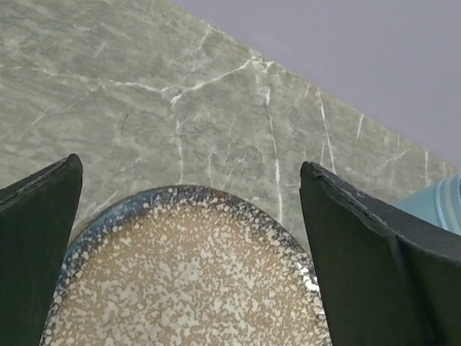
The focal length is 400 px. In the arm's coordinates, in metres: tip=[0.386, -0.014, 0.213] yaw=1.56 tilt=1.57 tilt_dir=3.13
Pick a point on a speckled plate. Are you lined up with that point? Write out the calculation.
Speckled plate: pixel (217, 288)
Going straight down, the gripper lands at: (56, 295)
Error right in the picture ~ 0.129 m
Error up in the picture ~ 0.026 m
Picture right, in the arm's axes = (cos(yaw), sin(yaw)) = (cos(1.56), sin(1.56)) = (0.011, 1.000)
Picture up, in the arm's axes = (-sin(yaw), cos(yaw)) = (-1.000, 0.011)
Move = error right * picture right + error up * picture up = 0.129 * (0.011, 1.000) + 0.026 * (-1.000, 0.011) = (-0.025, 0.129) m
Goal = tip + move = (0.386, -0.014) + (-0.025, 0.129) = (0.361, 0.115) m
Distance to move = sqrt((-0.025)**2 + 0.129**2) = 0.131 m
Lined up (within 0.02 m)? 0.131 >= 0.02, so no
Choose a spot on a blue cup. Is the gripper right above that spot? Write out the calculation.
Blue cup: pixel (459, 203)
Going straight down, the gripper lands at: (56, 295)
Error right in the picture ~ 0.271 m
Error up in the picture ~ 0.080 m
Picture right, in the arm's axes = (cos(yaw), sin(yaw)) = (cos(1.56), sin(1.56)) = (0.011, 1.000)
Picture up, in the arm's axes = (-sin(yaw), cos(yaw)) = (-1.000, 0.011)
Move = error right * picture right + error up * picture up = 0.271 * (0.011, 1.000) + 0.080 * (-1.000, 0.011) = (-0.077, 0.272) m
Goal = tip + move = (0.386, -0.014) + (-0.077, 0.272) = (0.309, 0.258) m
Distance to move = sqrt((-0.077)**2 + 0.272**2) = 0.283 m
Lined up (within 0.02 m)? 0.283 >= 0.02, so no
